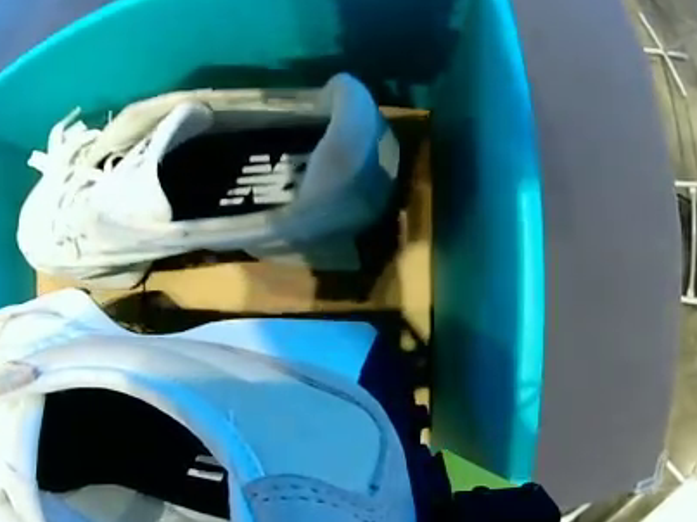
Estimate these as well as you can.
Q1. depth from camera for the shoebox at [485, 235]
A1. The camera is 133 millimeters from the shoebox at [485, 235].

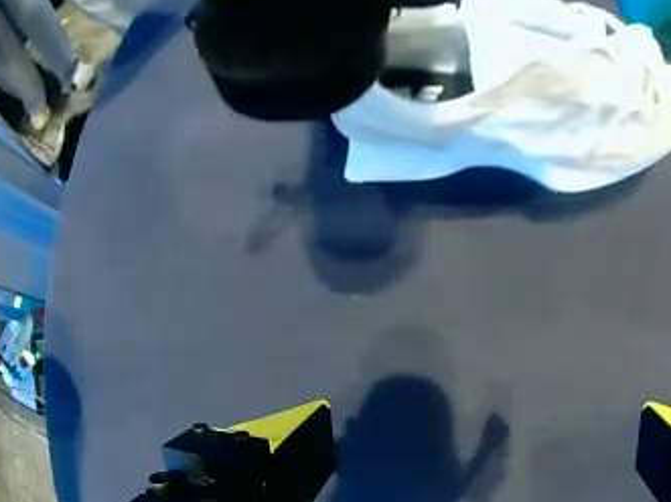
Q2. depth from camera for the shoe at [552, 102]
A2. The camera is 213 millimeters from the shoe at [552, 102].

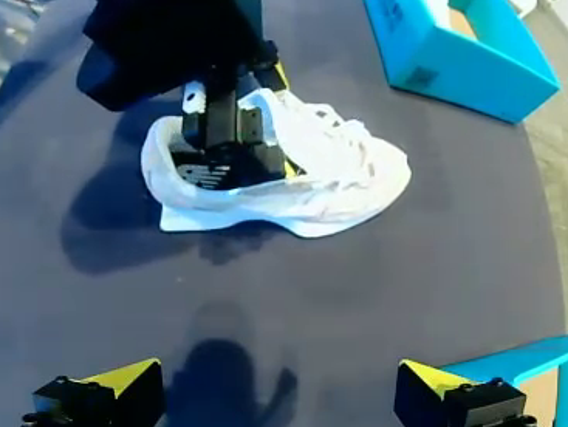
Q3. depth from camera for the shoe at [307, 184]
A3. The camera is 283 millimeters from the shoe at [307, 184].

